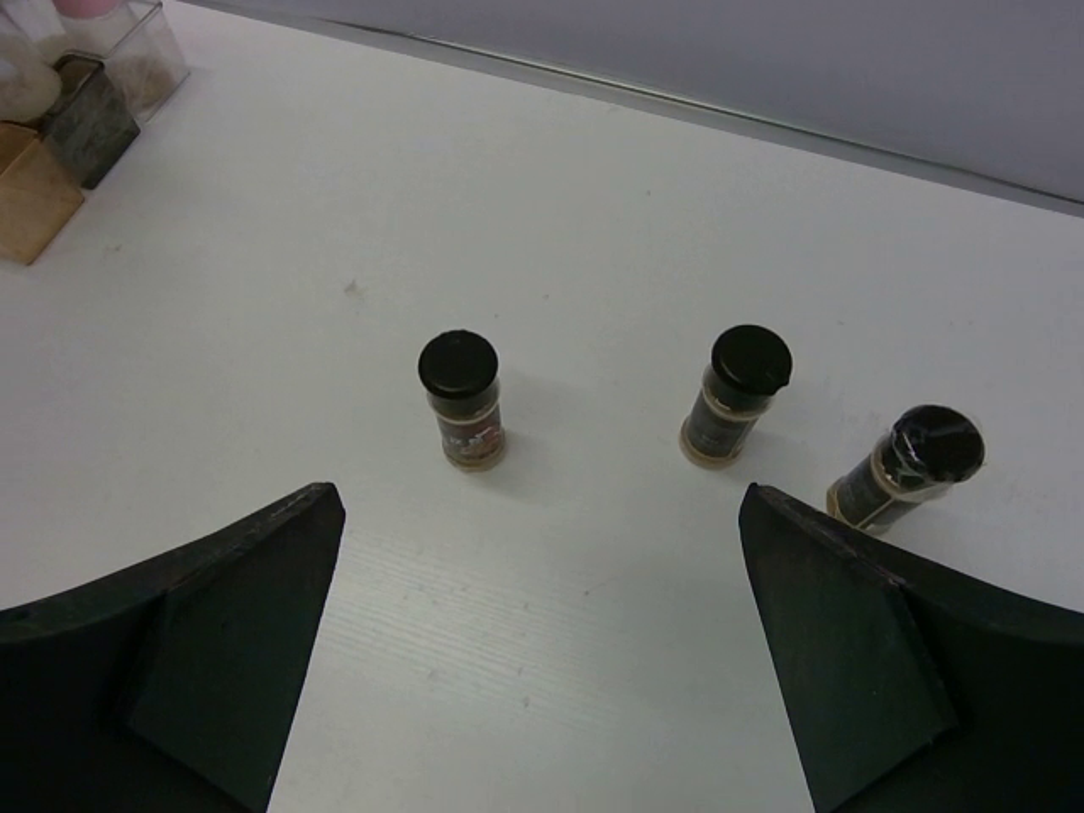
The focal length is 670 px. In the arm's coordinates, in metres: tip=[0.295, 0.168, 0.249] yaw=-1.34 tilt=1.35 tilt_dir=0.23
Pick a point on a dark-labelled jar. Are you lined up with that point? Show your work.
Dark-labelled jar: pixel (932, 449)
Spot straight below the gripper: (543, 654)
Offset right in the picture: about 0.184 m
Offset up in the picture: about 0.077 m
Picture right, in the arm's axes = (cos(yaw), sin(yaw)) = (cos(-1.34), sin(-1.34)) = (0.229, -0.973)
Picture up, in the arm's axes = (-sin(yaw), cos(yaw)) = (0.973, 0.229)
Move = offset right * picture right + offset up * picture up = 0.184 * (0.229, -0.973) + 0.077 * (0.973, 0.229) = (0.117, -0.161) m
Goal = tip + move = (0.295, 0.168) + (0.117, -0.161) = (0.412, 0.007) m
Length of the move = sqrt(0.117^2 + (-0.161)^2) = 0.199 m
Lined up (within 0.02 m)? 0.199 >= 0.02, so no
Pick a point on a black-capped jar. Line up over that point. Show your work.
Black-capped jar: pixel (458, 365)
Spot straight below the gripper: (543, 654)
Offset right in the picture: about -0.042 m
Offset up in the picture: about 0.125 m
Picture right, in the arm's axes = (cos(yaw), sin(yaw)) = (cos(-1.34), sin(-1.34)) = (0.229, -0.973)
Picture up, in the arm's axes = (-sin(yaw), cos(yaw)) = (0.973, 0.229)
Move = offset right * picture right + offset up * picture up = -0.042 * (0.229, -0.973) + 0.125 * (0.973, 0.229) = (0.112, 0.069) m
Goal = tip + move = (0.295, 0.168) + (0.112, 0.069) = (0.407, 0.237) m
Length of the move = sqrt(0.112^2 + 0.069^2) = 0.132 m
Lined up before the move (within 0.02 m)? 0.132 >= 0.02, so no
